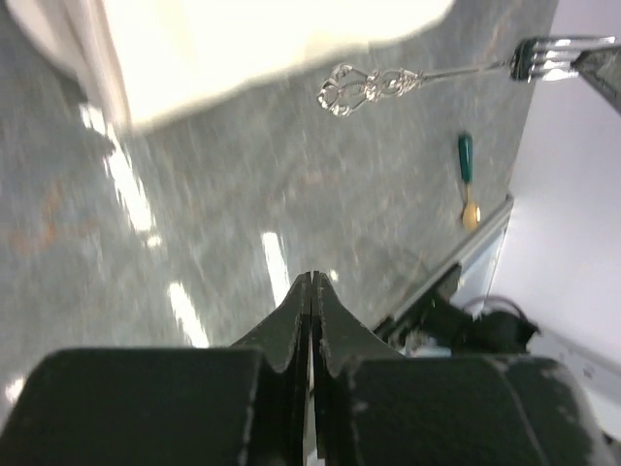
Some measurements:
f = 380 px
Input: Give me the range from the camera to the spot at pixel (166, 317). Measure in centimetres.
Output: Roughly 23.8 centimetres from the viewpoint.
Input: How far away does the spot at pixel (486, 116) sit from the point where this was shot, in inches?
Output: Approximately 18.5 inches.
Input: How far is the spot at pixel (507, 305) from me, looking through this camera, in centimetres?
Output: It's roughly 85.3 centimetres from the lens.
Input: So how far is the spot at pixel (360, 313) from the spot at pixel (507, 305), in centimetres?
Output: roughly 57.0 centimetres
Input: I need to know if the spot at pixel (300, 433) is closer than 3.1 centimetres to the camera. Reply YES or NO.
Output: NO
